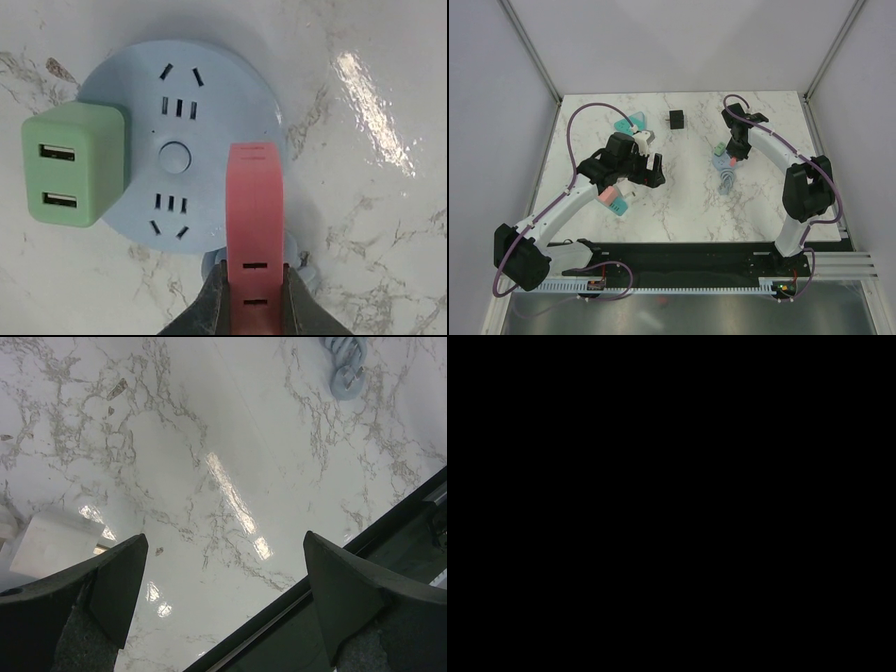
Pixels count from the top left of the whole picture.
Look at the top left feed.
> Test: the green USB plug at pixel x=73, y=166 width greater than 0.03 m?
yes
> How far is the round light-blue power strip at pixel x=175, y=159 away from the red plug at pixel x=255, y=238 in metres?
0.086 m
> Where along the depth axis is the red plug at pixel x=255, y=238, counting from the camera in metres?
0.120 m
